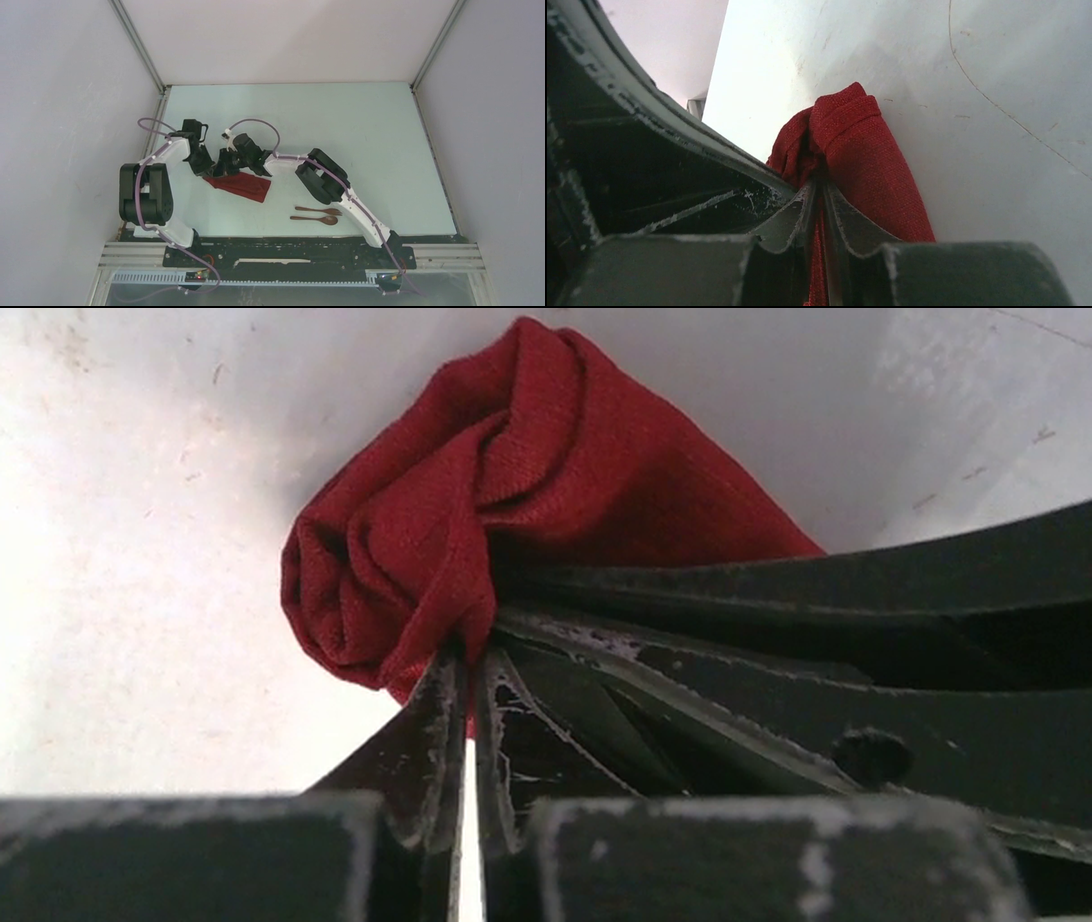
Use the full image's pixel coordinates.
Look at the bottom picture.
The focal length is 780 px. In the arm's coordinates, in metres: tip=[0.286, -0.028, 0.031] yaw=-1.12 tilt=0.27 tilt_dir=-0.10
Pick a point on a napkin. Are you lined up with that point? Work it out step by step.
Napkin: at (512, 501)
Going straight down, the gripper lands at: (461, 582)
Offset right in the image ≈ 0.007 m
Offset up in the image ≈ 0.033 m
Image right, in the arm's axes = (cos(yaw), sin(yaw)) = (cos(-1.12), sin(-1.12)) = (0.436, -0.900)
Image up, in the arm's axes = (-sin(yaw), cos(yaw)) = (0.900, 0.436)
Move = offset right × image right + offset up × image up = 0.007 × (0.436, -0.900) + 0.033 × (0.900, 0.436) = (0.033, 0.008) m
Target = tip + move = (0.286, -0.028) + (0.033, 0.008) = (0.319, -0.020) m
Length of the move = √(0.033² + 0.008²) = 0.034 m
Lined up (within 0.02 m)? 0.034 ≥ 0.02, so no
